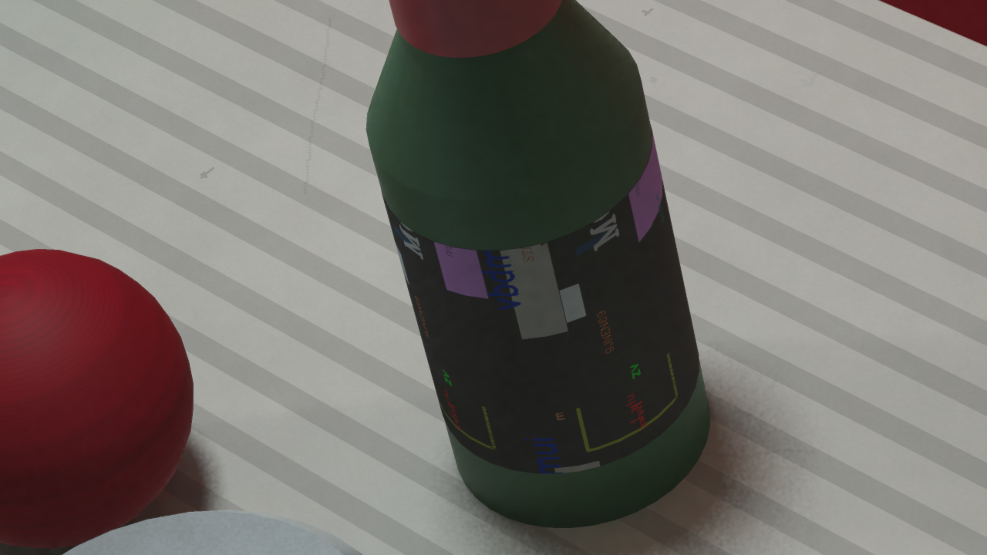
What's the depth to point <263, 345>, in centimeters? Roughly is fine. Around 79cm
Length of the straight line joining point <40, 334> and point <263, 345>, in centimeters? Roughly is fine. Around 8cm
What's the z-distance of point <106, 402> from the camera, in centimeters? Roughly is fine. Around 72cm
